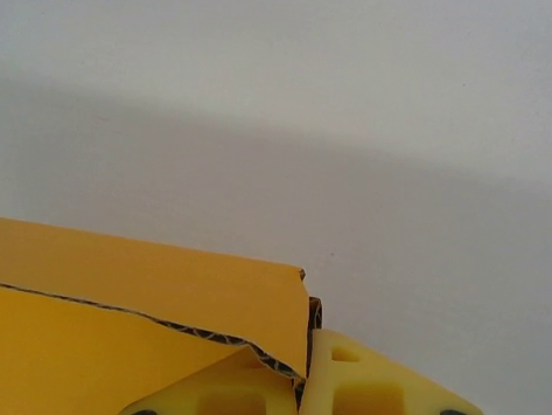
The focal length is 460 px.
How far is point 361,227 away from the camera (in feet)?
0.687

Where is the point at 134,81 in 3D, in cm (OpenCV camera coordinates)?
(-7.7, -6.9, 24.9)

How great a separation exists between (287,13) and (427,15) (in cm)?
7.6

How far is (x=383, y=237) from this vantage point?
0.207m

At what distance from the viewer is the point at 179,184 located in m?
0.227

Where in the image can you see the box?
(95, 332)

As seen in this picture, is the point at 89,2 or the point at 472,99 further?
the point at 89,2

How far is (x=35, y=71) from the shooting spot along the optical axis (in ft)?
0.851

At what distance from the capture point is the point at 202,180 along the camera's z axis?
8.90 inches

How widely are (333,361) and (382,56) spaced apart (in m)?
0.193

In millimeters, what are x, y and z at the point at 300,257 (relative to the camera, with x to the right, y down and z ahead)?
(11, 23, 209)

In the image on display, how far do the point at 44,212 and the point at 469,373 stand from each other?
0.693 feet

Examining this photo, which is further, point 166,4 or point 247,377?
point 166,4

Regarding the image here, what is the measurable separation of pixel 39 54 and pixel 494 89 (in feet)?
0.823

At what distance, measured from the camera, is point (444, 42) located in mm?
232

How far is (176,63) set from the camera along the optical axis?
0.248 metres

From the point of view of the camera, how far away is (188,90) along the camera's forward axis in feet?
0.796

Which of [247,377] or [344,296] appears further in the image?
[344,296]
